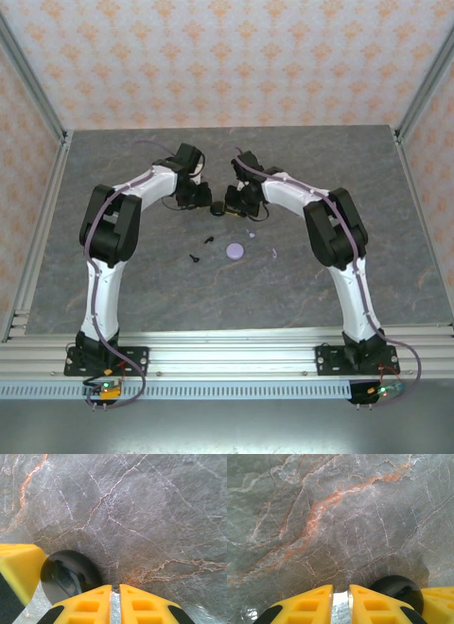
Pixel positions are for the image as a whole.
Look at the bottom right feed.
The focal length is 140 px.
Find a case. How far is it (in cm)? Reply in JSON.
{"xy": [397, 591], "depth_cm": 9.1}
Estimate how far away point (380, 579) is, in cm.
10.3
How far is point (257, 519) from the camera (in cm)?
7.0
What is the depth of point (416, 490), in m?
0.100
